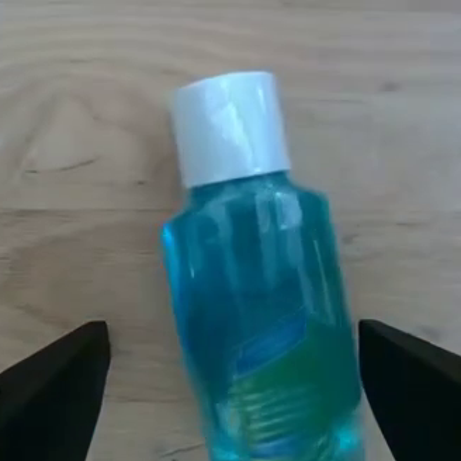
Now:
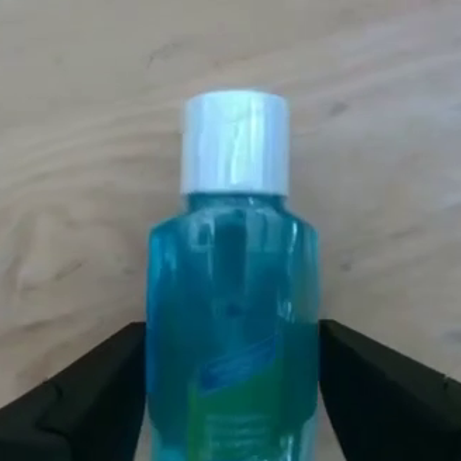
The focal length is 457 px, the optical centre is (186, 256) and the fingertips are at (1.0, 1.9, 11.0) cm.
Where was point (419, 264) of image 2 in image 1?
[419, 255]
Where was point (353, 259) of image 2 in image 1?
[357, 233]
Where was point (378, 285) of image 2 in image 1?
[378, 264]
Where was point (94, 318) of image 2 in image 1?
[93, 221]
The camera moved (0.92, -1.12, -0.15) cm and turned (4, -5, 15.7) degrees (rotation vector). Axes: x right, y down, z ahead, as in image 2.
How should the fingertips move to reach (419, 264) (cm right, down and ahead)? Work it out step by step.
Same point in image 1: (419, 255)
Lens distortion: small
Without the rotation = (419, 255) rotated by (-4, 5, -15.7) degrees = (465, 216)
Parallax in y = 216 - 264 = -48 px
Pixels from centre = 216 - 256 = -40 px
Depth = (focal length · move down - pixels from centre · move ahead) / parallax = (457 · (-1.12) - (-40) · (-0.15)) / (-48) = (-511.84 - 6) / (-48) = -517.84 / (-48) = 10.8 cm
Right of the camera = (x - centre x) · depth / focal length = (419 - 186) · 10.8 / 457 = 5.5 cm
Down from the camera = (y - centre y) · depth / focal length = (264 - 256) · 10.8 / 457 = 0.2 cm
From the fingertips = (right, down, depth) - fingertips = (5.5, 0.2, 10.8) - (1.0, 1.9, 11.0) = (4.5, -1.7, -0.2) cm
Is that point where the fingertips would close? maybe
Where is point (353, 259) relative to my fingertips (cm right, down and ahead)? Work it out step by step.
Same point in image 1: (357, 233)
Lens distortion: small
Without the rotation = (357, 233) rotated by (-4, 5, -15.7) degrees = (394, 212)
Parallax in y = 212 - 259 = -47 px
Pixels from centre = 212 - 256 = -44 px
Depth = (focal length · move down - pixels from centre · move ahead) / parallax = (457 · (-1.12) - (-44) · (-0.15)) / (-47) = (-511.84 - 6.6) / (-47) = -518.44 / (-47) = 11.0 cm
Right of the camera = (x - centre x) · depth / focal length = (353 - 186) · 11.0 / 457 = 4.0 cm
Down from the camera = (y - centre y) · depth / focal length = (259 - 256) · 11.0 / 457 = 0.1 cm
From the fingertips = (right, down, depth) - fingertips = (4.0, 0.1, 11.0) - (1.0, 1.9, 11.0) = (3.0, -1.8, 0.0) cm
Is that point where the fingertips would close? maybe
